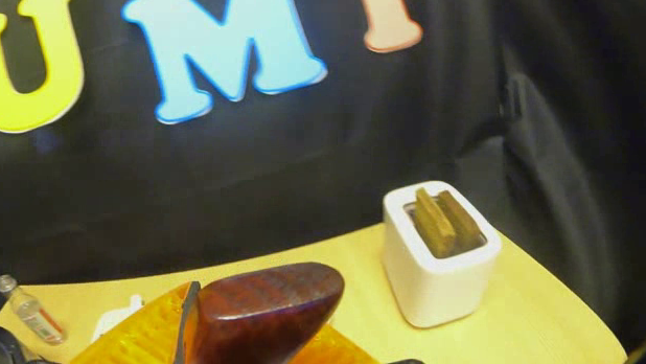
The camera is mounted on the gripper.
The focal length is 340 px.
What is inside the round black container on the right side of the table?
The container on the right is white and box-shaped with rounded corners rather than round and black, and it holds brown, slice-like pieces.

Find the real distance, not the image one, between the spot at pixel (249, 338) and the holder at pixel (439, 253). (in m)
~0.411 m

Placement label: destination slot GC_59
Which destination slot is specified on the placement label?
The specified destination slot is GC_59.

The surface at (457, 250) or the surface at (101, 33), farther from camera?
The surface at (101, 33)

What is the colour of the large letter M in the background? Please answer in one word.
Blue

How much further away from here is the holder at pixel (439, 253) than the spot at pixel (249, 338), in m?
~0.366 m

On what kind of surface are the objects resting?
The objects are resting on a pale yellow tabletop with a curved edge.

